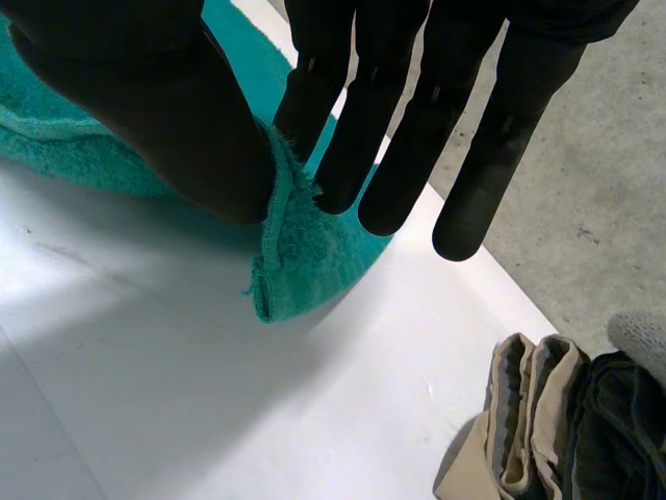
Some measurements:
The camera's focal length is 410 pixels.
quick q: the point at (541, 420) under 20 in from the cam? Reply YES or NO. YES
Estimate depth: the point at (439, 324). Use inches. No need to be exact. 13
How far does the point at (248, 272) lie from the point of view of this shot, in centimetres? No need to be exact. 21
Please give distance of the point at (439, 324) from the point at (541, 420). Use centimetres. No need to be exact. 10
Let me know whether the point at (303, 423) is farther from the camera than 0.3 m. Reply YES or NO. NO
